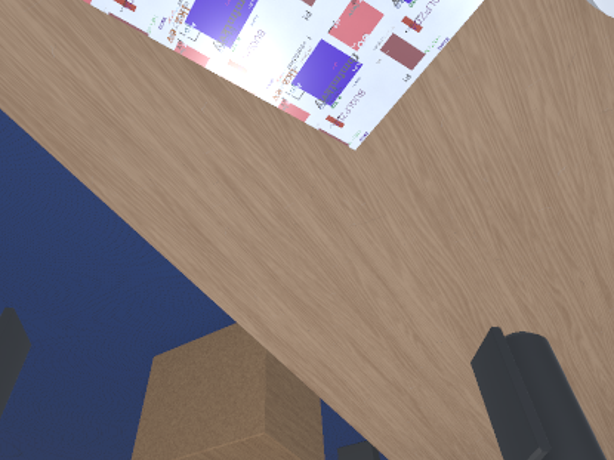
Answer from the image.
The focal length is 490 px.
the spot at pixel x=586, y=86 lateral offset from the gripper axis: Right by 255 millimeters.
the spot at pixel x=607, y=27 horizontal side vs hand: Right.
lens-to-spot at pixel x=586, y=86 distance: 387 millimeters.
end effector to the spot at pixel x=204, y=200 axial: 301 millimeters.
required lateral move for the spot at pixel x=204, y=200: Left.
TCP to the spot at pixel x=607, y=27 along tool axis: 304 millimeters.
